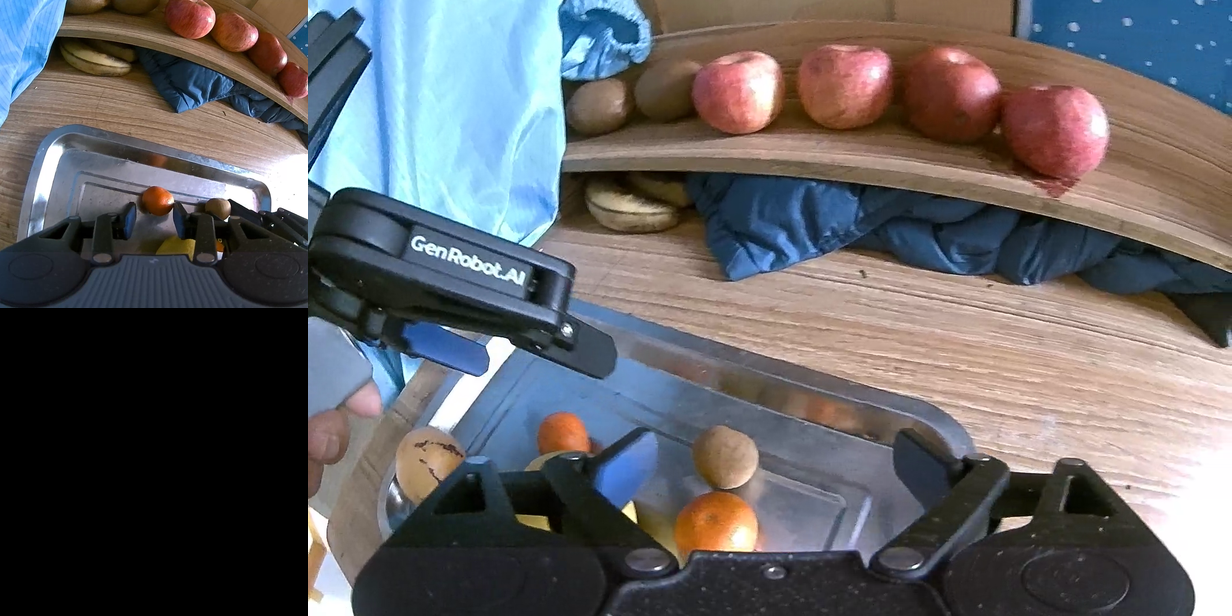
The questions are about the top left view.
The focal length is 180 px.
Which is at less depth: point (47, 111) or the tray at (33, 180)?
(A) the tray at (33, 180) (B) point (47, 111)
=> (A) the tray at (33, 180)
Find the distance between point (107, 61) and the camera.
(A) 739 mm (B) 1444 mm (C) 194 mm (D) 378 mm
=> (C) 194 mm
Please tell me the depth of point (36, 98) as seen from the camera.
(A) 107 mm (B) 177 mm
=> (B) 177 mm
I need to know: is point (126, 16) nearer the camera than point (291, 223) is?
(A) No (B) Yes
=> (A) No
quick q: point (107, 121) under 110 mm from the cam?
(A) No (B) Yes
=> (A) No
